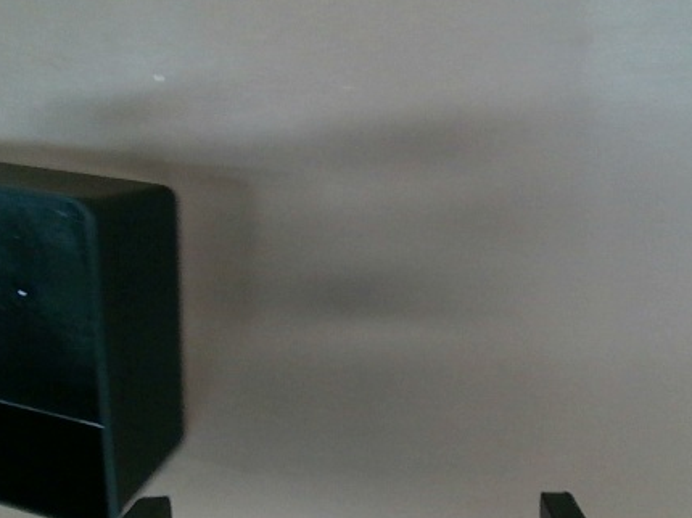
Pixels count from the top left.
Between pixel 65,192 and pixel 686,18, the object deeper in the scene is pixel 65,192.
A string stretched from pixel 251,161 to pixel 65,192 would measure 0.122 m.
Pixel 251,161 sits 0.454 m from the camera.
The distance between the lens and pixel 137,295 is 0.442 m.
